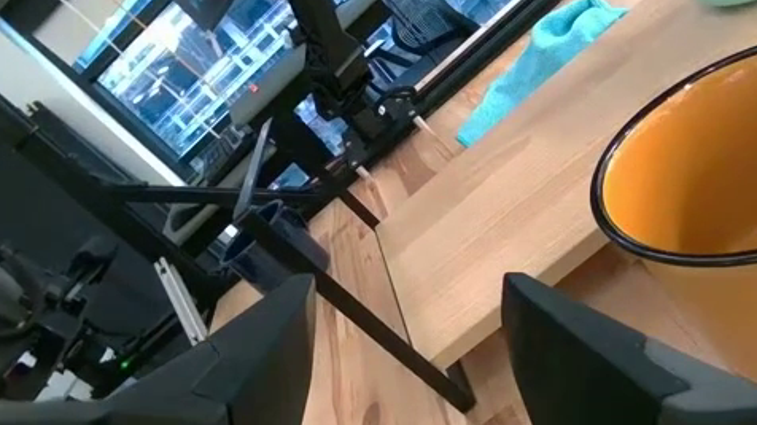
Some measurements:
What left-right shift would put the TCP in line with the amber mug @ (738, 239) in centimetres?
right 16.3 centimetres

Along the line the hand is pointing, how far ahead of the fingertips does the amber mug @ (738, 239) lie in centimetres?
~12.3 centimetres

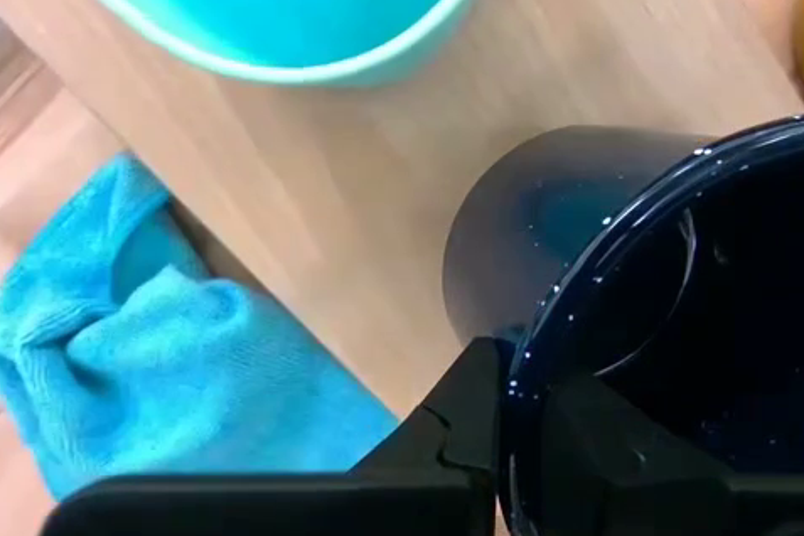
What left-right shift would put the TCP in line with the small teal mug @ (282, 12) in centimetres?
left 7.1 centimetres

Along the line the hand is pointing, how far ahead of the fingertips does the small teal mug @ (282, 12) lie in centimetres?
~9.8 centimetres

